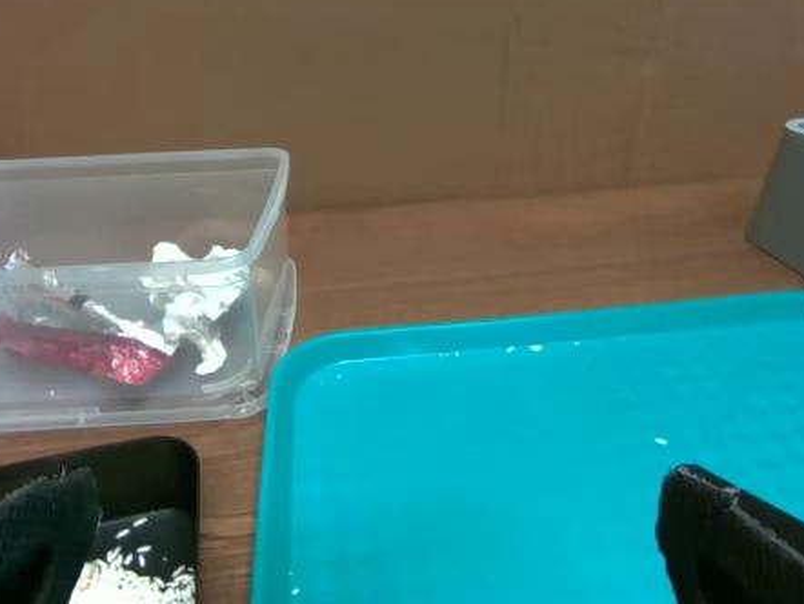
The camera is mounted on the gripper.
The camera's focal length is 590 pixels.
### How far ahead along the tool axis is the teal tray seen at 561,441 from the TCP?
Something like 7.2 inches.

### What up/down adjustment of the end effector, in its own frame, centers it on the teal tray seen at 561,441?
It's 6.0 inches down.

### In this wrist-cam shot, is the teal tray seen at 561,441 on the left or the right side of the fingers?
Confirmed: right.

